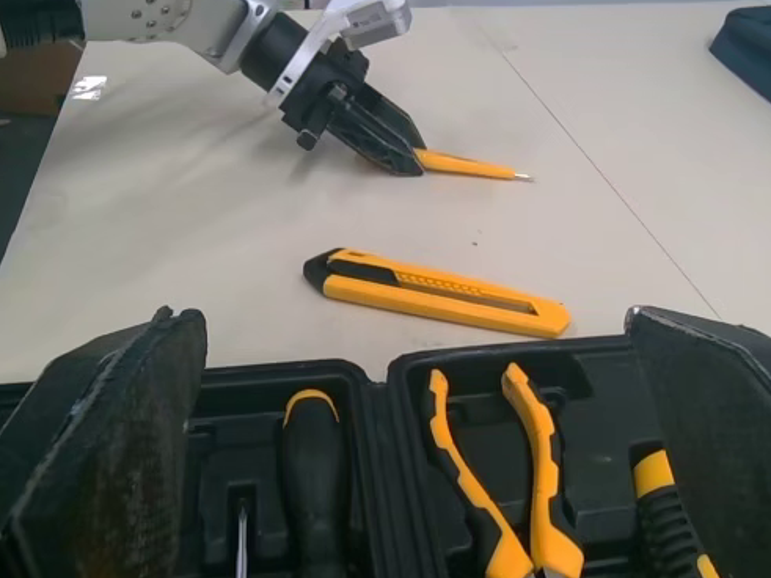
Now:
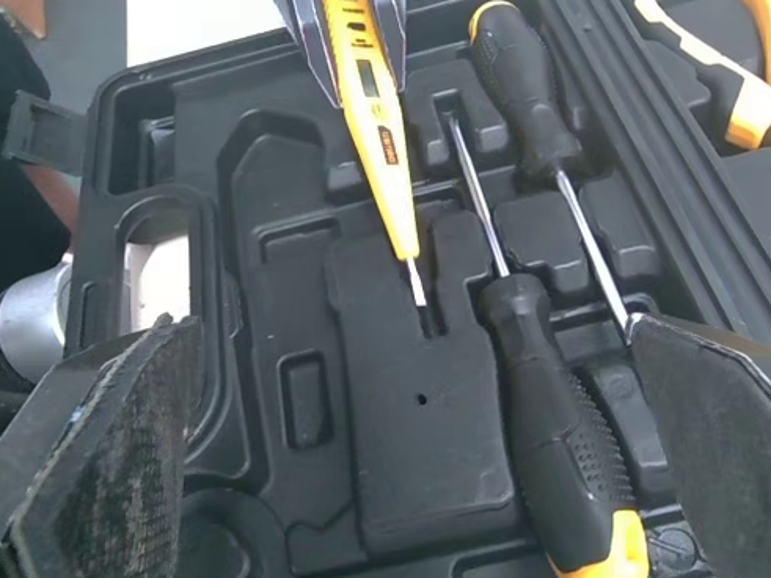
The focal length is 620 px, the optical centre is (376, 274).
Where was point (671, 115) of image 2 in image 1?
[430, 566]
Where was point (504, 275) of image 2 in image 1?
out of view
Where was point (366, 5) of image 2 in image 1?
hidden
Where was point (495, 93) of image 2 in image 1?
[286, 495]
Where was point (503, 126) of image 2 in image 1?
[285, 534]
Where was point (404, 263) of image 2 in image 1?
out of view
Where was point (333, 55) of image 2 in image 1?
hidden
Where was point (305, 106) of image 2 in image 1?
hidden
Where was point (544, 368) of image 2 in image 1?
out of view
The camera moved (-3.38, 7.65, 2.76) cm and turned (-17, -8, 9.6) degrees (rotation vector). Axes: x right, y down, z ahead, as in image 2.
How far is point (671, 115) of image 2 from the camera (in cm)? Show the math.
In image 1: (430, 566)
Lens distortion: small
Without the rotation = (430, 566) rotated by (17, 8, -9.6) degrees = (541, 350)
Parallax in y = 350 - 115 = 235 px
Pixels from centre = 350 - 274 = 76 px
Depth = (focal length * move down - pixels from centre * move ahead) / parallax = (620 * 7.65 - 76 * 2.76) / 235 = (4743 - 209.76) / 235 = 4533.24 / 235 = 19.3 cm
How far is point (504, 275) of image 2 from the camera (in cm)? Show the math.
In image 1: out of view, so can't triangulate
Depth by eye: about 18.3 cm
